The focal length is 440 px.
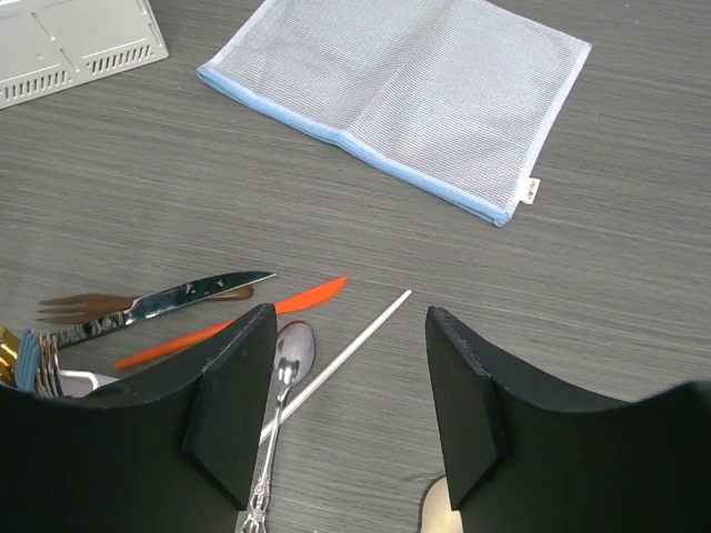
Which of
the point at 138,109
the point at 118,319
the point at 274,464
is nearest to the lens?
the point at 274,464

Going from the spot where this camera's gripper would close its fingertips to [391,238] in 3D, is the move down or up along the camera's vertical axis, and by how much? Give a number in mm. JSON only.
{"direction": "up", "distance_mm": 42}

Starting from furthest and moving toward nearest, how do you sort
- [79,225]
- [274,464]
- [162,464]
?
[79,225] > [274,464] > [162,464]

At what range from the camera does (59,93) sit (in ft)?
1.35

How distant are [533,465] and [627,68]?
0.51 metres

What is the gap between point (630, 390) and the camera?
1.081 feet

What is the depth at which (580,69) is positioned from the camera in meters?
0.43

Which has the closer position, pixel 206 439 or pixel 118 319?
pixel 206 439

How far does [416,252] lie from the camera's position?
36.5cm

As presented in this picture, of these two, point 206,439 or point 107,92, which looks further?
point 107,92

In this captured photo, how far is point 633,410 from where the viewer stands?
0.138ft

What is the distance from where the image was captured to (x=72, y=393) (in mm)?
205

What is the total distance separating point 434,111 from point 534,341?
22.7 cm

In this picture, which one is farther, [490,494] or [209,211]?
[209,211]

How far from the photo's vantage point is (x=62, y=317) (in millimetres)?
339

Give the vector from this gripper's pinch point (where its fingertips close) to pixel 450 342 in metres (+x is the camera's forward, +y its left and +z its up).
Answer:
(-0.036, -0.027, -0.002)

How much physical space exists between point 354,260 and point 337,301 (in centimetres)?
3.8

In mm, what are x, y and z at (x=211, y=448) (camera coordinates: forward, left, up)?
(87, 29, -37)

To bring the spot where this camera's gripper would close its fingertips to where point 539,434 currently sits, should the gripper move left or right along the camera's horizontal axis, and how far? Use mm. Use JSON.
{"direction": "right", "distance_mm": 28}

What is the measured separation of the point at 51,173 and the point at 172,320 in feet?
0.60

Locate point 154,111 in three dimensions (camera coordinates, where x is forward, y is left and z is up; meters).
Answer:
(0.408, 0.191, 0.146)

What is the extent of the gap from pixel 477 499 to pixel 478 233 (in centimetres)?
30.2

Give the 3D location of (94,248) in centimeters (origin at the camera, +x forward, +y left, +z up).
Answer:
(36.1, 21.9, 1.5)

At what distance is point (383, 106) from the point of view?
409 mm

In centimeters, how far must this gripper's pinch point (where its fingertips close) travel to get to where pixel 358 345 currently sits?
19.3

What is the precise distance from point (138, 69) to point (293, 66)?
0.504ft

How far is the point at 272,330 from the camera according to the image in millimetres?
147
